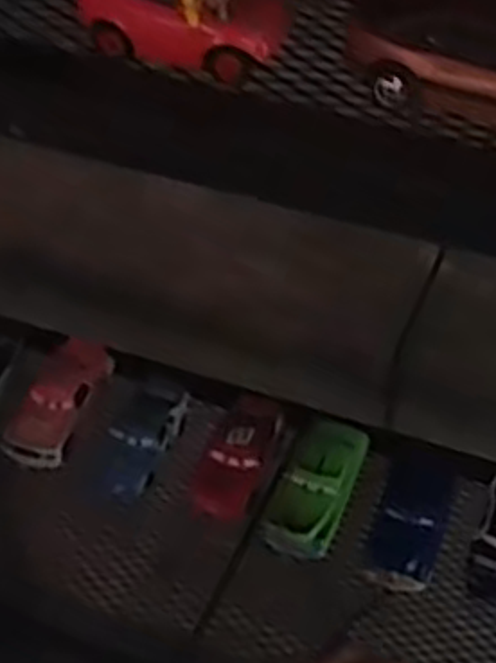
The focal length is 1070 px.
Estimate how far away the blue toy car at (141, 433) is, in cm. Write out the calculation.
Edges: (173, 382), (105, 497)
Real size ≈ 7.4 cm
Size in pixels = √((173 - 105)² + (497 - 382)²) = 134 px
Depth = focal length × real size / size in pixels = 1070 × 7.4 / 134 = 59.1 cm
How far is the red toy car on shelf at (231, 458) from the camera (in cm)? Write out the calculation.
Edges: (264, 398), (209, 516)
Real size ≈ 7.2 cm
Size in pixels = √((264 - 209)² + (516 - 398)²) = 130 px
Depth = focal length × real size / size in pixels = 1070 × 7.2 / 130 = 59.3 cm
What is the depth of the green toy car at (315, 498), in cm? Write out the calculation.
Edges: (341, 423), (288, 556)
Real size ≈ 7.7 cm
Size in pixels = √((341 - 288)² + (556 - 423)²) = 143 px
Depth = focal length × real size / size in pixels = 1070 × 7.7 / 143 = 57.6 cm
